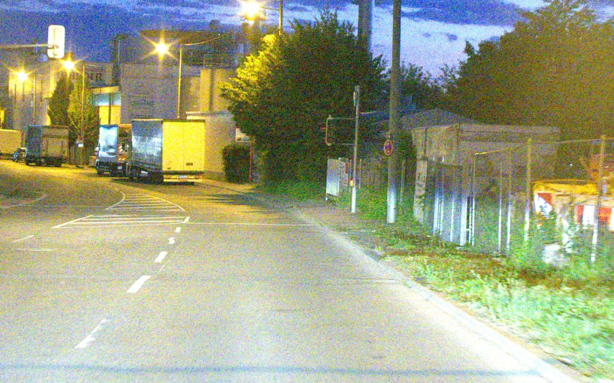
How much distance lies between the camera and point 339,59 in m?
65.1

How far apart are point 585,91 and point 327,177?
11.7 m

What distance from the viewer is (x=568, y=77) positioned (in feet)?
209

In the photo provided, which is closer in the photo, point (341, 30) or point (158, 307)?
point (158, 307)

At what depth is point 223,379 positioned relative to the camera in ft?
35.6

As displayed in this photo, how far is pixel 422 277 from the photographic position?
20764 mm

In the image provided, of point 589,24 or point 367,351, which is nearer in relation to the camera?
point 367,351

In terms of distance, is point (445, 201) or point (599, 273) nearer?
point (599, 273)

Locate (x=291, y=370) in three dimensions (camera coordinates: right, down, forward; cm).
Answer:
(-12, 138, 1153)

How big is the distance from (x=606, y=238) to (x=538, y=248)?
11.2 feet

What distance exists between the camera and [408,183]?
41.2m

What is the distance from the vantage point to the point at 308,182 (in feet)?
226

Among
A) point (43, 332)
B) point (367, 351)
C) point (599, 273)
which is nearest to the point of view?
point (367, 351)

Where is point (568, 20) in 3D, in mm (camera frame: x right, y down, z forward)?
(12218, -7952, 69865)

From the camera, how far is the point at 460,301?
666 inches

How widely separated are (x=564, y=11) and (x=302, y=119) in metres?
16.2

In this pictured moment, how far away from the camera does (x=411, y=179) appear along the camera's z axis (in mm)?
42812

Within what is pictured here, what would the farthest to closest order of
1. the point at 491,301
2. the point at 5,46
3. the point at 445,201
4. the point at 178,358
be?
1. the point at 5,46
2. the point at 445,201
3. the point at 491,301
4. the point at 178,358

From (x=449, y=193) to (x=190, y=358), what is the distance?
22.7 meters

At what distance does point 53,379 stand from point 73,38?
4011 cm

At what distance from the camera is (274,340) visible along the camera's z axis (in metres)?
13.4

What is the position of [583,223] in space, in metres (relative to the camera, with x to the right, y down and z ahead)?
(3.83, 0.44, 20.70)

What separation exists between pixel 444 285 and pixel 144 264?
6.27 meters
